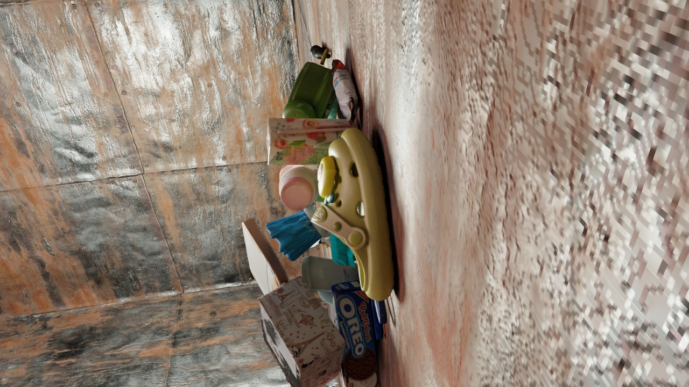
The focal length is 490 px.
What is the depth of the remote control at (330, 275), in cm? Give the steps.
Opposite edges: (301, 273), (358, 274)
Actual span parallel to the image plane ≈ 9.7 cm
Span in pixels = sqrt((358 - 301)^2 + (274 - 273)^2) = 57 px
Distance = focal length * actual span / span in pixels = 490 * 9.7 / 57 = 83.4 cm
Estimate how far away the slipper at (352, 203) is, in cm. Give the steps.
Opposite edges: (351, 127), (371, 299)
Actual span parallel to the image plane ≈ 18.7 cm
Span in pixels = sqrt((371 - 351)^2 + (299 - 127)^2) = 173 px
Distance = focal length * actual span / span in pixels = 490 * 18.7 / 173 = 53.0 cm
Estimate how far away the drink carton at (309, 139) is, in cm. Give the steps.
Opposite edges: (267, 125), (351, 125)
Actual span parallel to the image plane ≈ 11.1 cm
Span in pixels = 351 - 267 = 84 px
Distance = focal length * actual span / span in pixels = 490 * 11.1 / 84 = 64.8 cm
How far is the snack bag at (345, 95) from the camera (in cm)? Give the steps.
Opposite edges: (335, 59), (352, 123)
Actual span parallel to the image plane ≈ 8.6 cm
Span in pixels = sqrt((352 - 335)^2 + (123 - 59)^2) = 66 px
Distance = focal length * actual span / span in pixels = 490 * 8.6 / 66 = 63.8 cm
